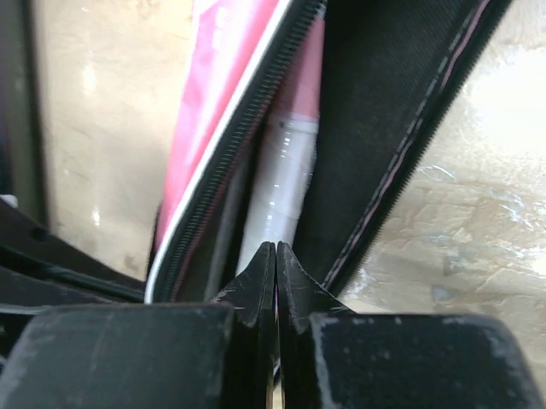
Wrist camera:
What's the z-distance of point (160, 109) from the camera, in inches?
About 10.1 in.
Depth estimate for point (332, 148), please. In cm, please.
About 17.9 cm.
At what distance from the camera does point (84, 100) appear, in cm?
About 31.5 cm.
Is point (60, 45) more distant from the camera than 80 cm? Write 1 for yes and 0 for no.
0
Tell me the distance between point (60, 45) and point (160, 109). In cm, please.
About 16.8 cm.
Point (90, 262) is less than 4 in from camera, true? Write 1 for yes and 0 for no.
0
